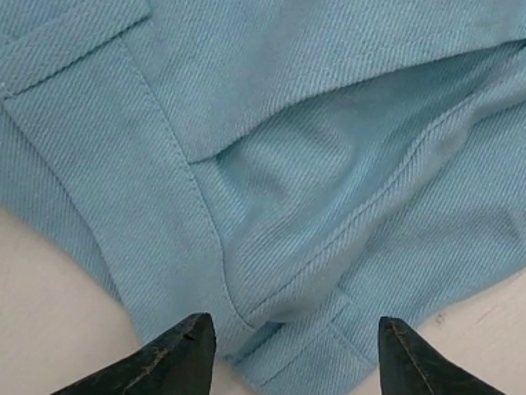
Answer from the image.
Prompt: How far must the end effector move forward until its tips are level with the cloth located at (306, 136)?
Response: 61 millimetres

Prompt: For the cloth, what's the left/right correction for the gripper?
Response: 3 millimetres to the right

